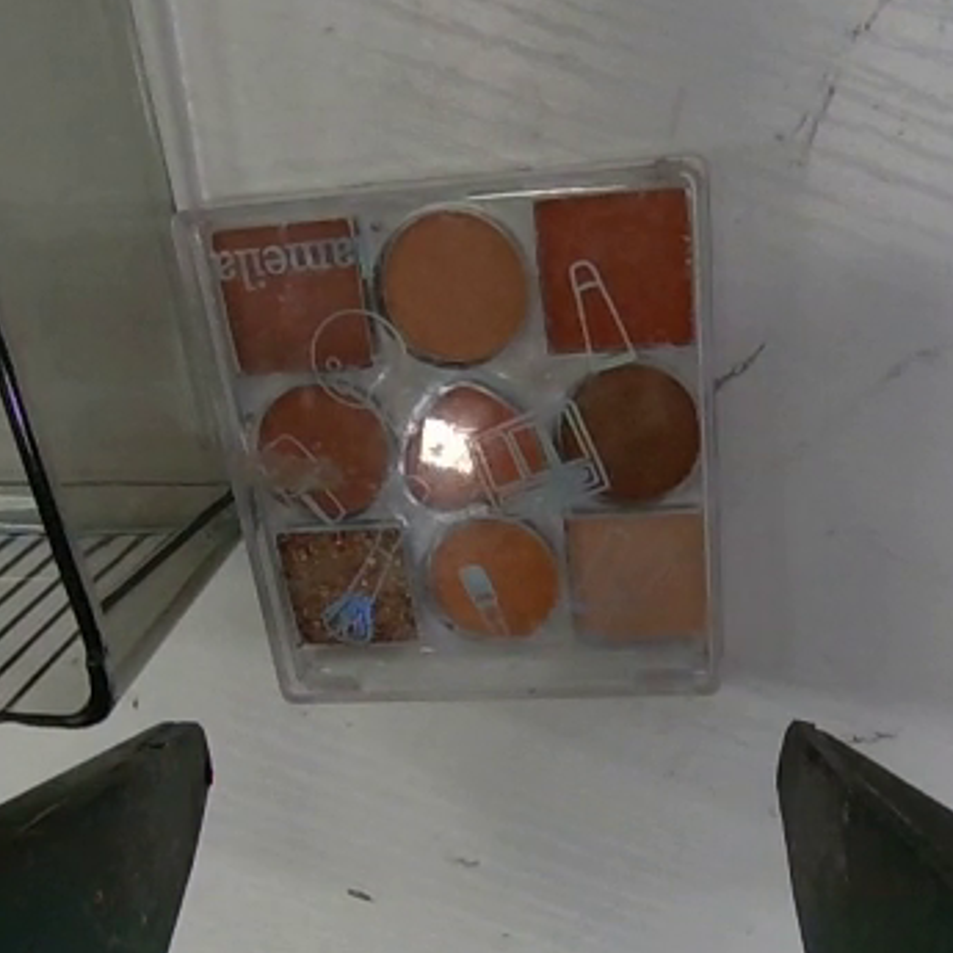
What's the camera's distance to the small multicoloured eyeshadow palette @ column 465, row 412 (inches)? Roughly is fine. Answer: 6
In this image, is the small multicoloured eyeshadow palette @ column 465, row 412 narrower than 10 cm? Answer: yes
